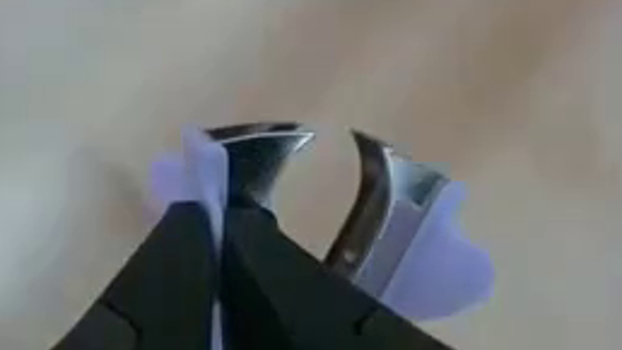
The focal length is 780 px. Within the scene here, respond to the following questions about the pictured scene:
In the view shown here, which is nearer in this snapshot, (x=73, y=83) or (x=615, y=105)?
(x=73, y=83)

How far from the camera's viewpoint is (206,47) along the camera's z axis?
23.8 centimetres

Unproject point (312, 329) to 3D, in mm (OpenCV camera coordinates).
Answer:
(0, 14, 73)

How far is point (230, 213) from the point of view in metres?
0.103

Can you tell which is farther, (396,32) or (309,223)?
(396,32)

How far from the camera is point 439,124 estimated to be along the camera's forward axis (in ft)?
0.816

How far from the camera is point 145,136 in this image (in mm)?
227

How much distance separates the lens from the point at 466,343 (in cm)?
23.3

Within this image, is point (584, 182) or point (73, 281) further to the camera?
point (584, 182)

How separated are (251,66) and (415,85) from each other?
2.00 inches

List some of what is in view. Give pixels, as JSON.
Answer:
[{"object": "small stapler remover", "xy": [377, 211]}]

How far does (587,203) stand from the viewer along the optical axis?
25.2cm

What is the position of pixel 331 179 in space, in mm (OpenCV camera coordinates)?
(5, 1, 236)

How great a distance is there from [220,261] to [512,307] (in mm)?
164

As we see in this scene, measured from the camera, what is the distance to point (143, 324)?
0.229 ft

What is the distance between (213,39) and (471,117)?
82 mm

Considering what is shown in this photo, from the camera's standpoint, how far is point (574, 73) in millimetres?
264

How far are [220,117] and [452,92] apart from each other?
2.84 inches
